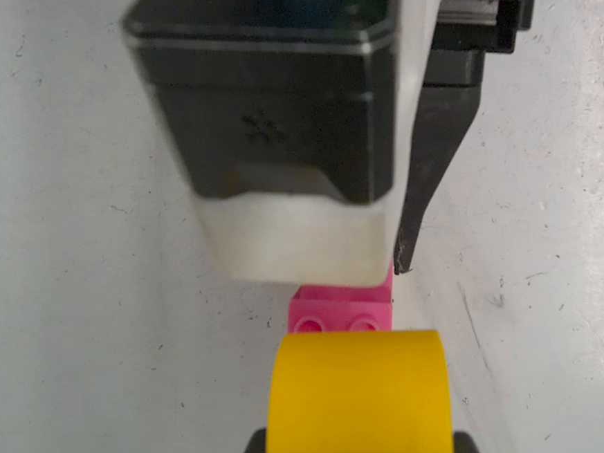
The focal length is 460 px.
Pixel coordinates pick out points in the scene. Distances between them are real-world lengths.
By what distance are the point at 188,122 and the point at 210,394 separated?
195 millimetres

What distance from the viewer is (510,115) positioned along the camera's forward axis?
0.194m

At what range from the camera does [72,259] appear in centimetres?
24.4

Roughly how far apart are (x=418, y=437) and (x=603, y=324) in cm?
15.9

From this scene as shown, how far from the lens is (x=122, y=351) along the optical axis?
9.50 inches

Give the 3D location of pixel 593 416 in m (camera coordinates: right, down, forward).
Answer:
(0.131, 0.079, 0.197)

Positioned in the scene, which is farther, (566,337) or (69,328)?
(69,328)

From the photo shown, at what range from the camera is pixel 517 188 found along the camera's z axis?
0.644ft

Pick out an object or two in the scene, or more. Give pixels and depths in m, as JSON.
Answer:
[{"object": "yellow lego brick", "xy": [358, 391], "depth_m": 0.086}]

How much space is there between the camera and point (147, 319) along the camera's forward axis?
0.238 metres

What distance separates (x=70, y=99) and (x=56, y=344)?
110 mm

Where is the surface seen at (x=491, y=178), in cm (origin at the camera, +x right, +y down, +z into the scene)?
(8.6, -2.0, 19.8)

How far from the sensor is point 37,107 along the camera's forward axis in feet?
0.797

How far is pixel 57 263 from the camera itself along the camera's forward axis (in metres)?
0.246

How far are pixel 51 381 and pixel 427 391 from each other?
0.725 ft

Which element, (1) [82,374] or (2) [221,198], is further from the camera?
(1) [82,374]

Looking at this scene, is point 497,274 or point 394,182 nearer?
point 394,182

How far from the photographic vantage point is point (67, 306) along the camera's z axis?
0.246 m
